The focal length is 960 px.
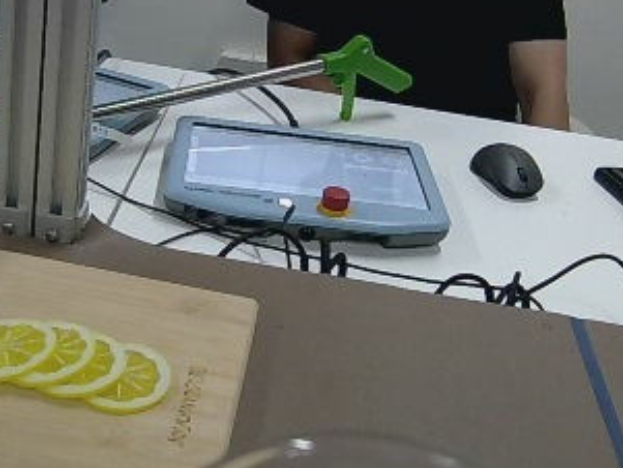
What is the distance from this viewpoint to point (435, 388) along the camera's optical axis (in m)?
0.62

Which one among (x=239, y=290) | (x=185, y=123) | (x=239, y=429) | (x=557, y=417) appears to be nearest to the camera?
(x=239, y=429)

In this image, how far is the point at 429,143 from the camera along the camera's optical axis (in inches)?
49.97

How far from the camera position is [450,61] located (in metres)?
1.57

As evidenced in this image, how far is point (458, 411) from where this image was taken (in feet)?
1.98

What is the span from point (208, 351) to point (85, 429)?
10.2cm

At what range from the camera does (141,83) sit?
3.912ft

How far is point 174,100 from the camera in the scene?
1.09 m

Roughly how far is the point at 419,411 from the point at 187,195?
0.43 m

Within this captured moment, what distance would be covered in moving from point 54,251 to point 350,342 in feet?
0.70

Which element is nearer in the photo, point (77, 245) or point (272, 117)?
point (77, 245)

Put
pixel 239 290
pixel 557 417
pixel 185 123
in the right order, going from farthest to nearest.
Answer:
pixel 185 123, pixel 239 290, pixel 557 417

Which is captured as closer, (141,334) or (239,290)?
(141,334)

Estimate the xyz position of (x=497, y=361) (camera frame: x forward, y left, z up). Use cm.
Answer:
(65.8, -12.4, -8.5)

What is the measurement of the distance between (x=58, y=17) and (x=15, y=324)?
0.652ft

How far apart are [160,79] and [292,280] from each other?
2.120 ft

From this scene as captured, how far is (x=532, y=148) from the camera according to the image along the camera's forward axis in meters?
1.31

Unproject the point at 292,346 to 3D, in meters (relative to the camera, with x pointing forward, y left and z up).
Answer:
(0.629, 0.012, -0.073)

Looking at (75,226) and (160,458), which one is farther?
(75,226)

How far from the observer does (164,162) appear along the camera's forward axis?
1082mm

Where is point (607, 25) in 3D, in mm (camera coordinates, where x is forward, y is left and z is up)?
(2595, -794, 561)

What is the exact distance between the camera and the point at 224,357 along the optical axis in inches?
22.83

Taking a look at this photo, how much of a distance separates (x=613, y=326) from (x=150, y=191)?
50.3 centimetres
